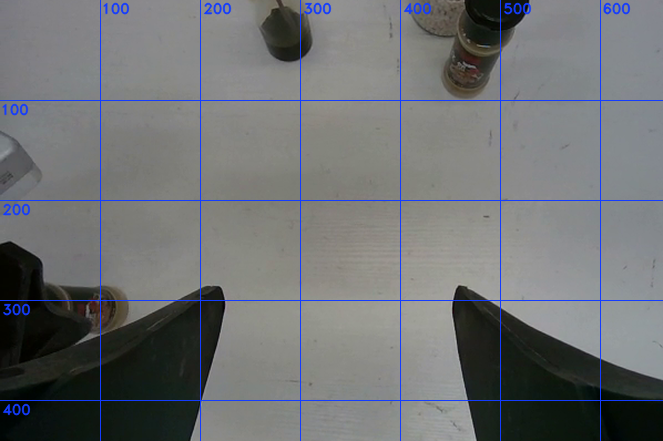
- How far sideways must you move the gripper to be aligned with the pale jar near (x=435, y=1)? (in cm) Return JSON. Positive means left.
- {"left_cm": -7.0}
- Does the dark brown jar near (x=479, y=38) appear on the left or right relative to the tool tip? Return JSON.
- {"result": "right"}
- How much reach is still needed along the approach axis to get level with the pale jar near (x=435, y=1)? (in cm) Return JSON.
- {"result_cm": 29.7}
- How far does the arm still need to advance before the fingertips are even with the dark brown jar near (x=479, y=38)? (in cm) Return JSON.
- {"result_cm": 21.8}
